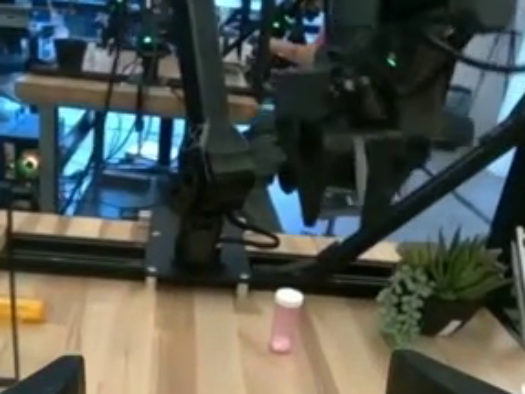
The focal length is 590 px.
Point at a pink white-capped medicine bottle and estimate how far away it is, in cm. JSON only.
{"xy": [288, 299], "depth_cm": 58.1}
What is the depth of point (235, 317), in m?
0.653
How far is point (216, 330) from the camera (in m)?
0.625
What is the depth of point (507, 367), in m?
0.614
